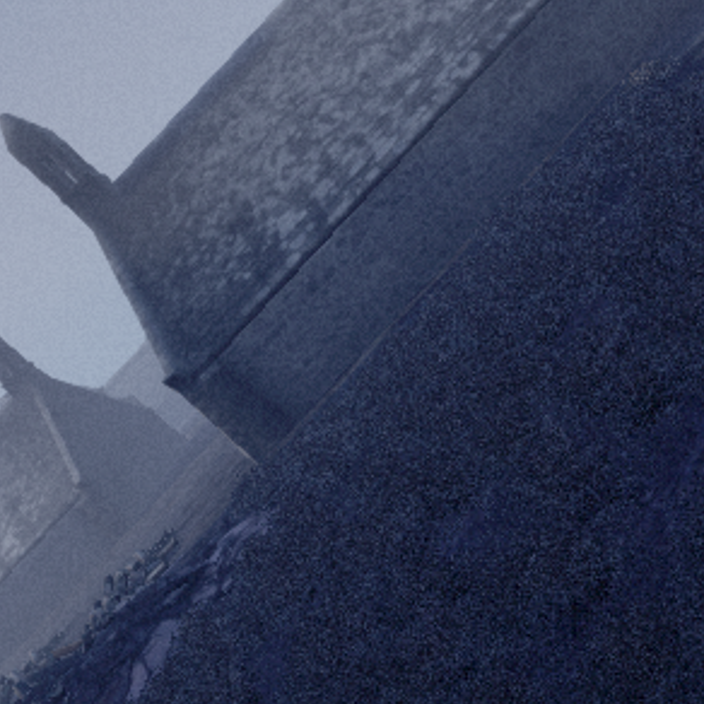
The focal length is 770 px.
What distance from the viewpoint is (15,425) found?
42.1 m

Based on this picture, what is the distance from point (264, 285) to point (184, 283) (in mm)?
2998

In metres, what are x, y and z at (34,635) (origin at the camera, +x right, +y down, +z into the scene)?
(-14.27, 12.56, 36.85)

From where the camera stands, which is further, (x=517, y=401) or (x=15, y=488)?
(x=15, y=488)

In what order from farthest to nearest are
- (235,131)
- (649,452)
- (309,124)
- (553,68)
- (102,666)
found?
(235,131), (309,124), (553,68), (102,666), (649,452)

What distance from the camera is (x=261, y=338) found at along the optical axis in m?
20.4

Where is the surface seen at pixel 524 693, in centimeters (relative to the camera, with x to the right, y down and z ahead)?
(108, 209, 497)

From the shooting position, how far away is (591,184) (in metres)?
12.7

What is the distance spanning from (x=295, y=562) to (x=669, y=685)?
22.3ft

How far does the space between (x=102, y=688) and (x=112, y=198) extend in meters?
15.9

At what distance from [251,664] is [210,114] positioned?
63.8 ft

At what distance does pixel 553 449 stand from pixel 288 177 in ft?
54.4

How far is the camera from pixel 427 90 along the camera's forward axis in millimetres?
19844

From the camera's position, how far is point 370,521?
8.65 m

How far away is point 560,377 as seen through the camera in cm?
747

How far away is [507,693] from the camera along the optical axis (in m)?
4.94

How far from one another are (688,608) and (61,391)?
43.6 m

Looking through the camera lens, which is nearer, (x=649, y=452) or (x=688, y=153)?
(x=649, y=452)

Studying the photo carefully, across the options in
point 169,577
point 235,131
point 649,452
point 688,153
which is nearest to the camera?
point 649,452

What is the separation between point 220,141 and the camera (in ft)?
77.7

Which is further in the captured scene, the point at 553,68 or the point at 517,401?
the point at 553,68

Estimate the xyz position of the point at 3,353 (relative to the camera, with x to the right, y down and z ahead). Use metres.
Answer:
(-18.68, -0.16, 42.45)

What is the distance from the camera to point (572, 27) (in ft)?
63.1
